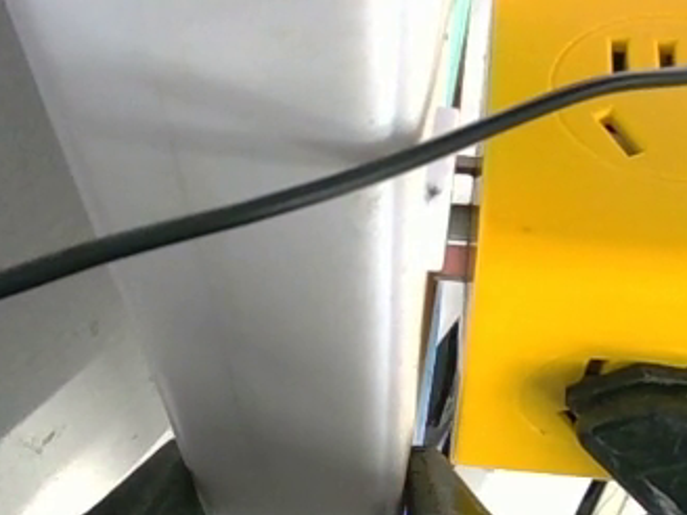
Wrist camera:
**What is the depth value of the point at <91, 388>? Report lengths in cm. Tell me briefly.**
About 16.0 centimetres.

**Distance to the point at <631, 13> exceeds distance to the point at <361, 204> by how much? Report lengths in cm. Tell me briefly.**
The point at <631, 13> sits 5.9 centimetres further back.

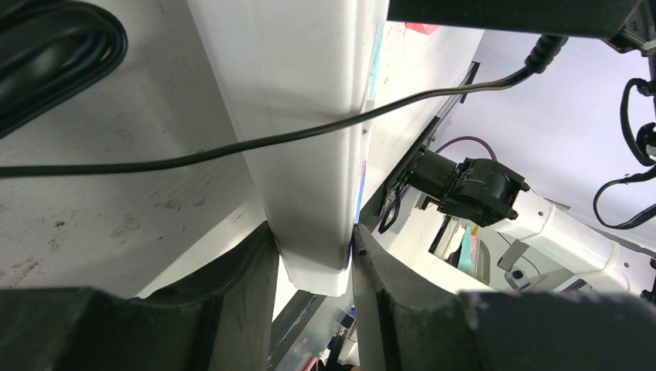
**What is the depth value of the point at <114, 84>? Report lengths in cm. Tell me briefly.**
About 7.9 centimetres.

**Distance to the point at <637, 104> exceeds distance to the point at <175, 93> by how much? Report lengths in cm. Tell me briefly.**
The point at <637, 104> sits 45.3 centimetres further back.

